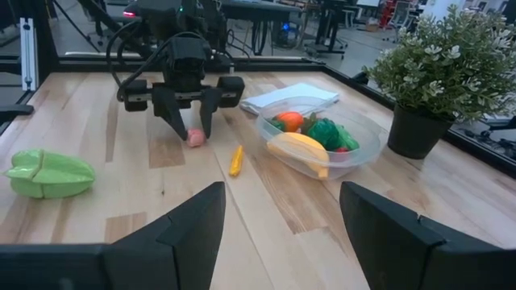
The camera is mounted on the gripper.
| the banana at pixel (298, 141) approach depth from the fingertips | 22 cm. |
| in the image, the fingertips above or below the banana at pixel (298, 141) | Below. |
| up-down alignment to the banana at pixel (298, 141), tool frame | Down by 5 cm. |
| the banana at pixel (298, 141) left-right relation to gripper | Right. |
